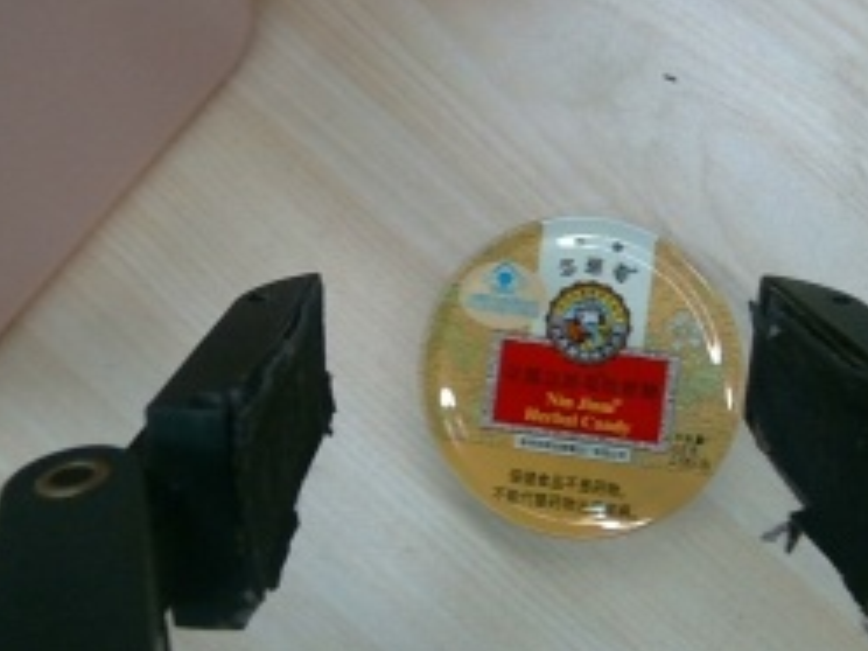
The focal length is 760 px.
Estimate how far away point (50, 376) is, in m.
0.192
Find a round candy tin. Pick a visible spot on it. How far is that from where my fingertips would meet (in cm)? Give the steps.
Where the fingertips would meet: at (531, 323), depth ≈ 11.2 cm
Round candy tin: at (582, 376), depth ≈ 16.4 cm
Forward = object depth − fingertip depth = 16.4 − 11.2 = 5.2 cm
Right of the fingertips ≈ 1.5 cm
Down from the fingertips ≈ 1.4 cm
Straight-line distance = √(forward² + right² + down²) = √(5.2² + 1.5² + 1.4²) = 5.6 cm
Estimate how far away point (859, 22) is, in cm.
18.8
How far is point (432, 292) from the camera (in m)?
0.189
